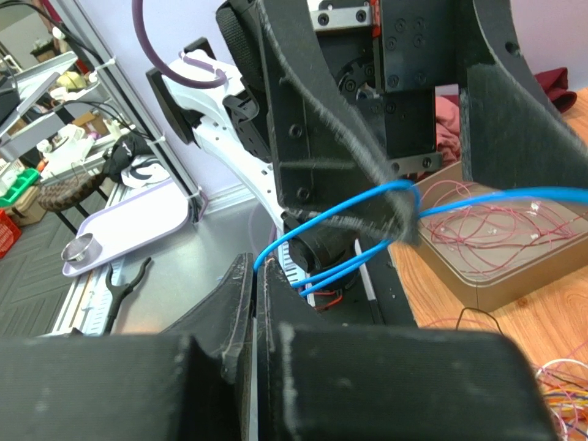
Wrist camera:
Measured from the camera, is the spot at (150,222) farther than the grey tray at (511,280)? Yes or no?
yes
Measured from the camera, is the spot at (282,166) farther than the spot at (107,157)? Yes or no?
no
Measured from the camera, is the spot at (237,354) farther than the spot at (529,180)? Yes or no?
no
